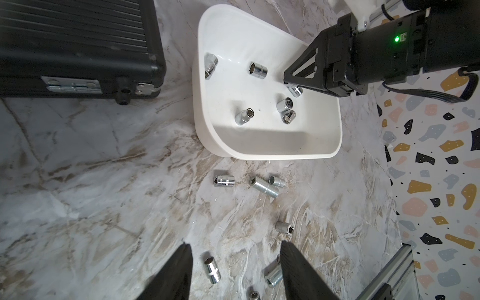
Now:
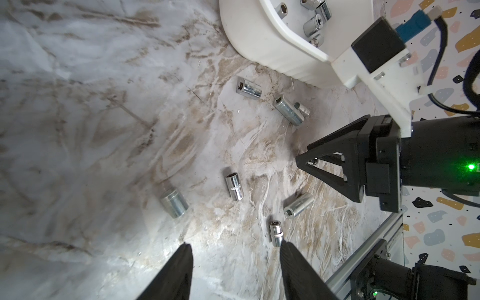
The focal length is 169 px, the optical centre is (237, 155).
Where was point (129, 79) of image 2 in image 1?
[122, 203]
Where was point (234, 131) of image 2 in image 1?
[212, 218]
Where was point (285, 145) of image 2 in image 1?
[264, 216]
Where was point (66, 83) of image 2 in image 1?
[76, 221]
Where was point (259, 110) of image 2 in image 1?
[236, 192]
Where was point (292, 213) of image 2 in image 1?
[271, 283]
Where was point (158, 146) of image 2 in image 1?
[144, 250]
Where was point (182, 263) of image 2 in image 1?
on the gripper
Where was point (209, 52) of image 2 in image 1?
[187, 159]
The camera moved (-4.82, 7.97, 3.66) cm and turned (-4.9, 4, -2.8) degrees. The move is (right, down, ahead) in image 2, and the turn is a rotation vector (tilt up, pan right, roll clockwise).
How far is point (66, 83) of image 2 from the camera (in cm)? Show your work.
Same point in image 1: (76, 221)
Lens distortion: small, but non-square pixels can throw off triangulation
Estimated depth ≈ 11.0 cm
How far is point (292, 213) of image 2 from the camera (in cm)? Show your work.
Same point in image 1: (271, 283)
Lens distortion: small, but non-square pixels can throw off triangulation
Estimated depth ≈ 21.9 cm
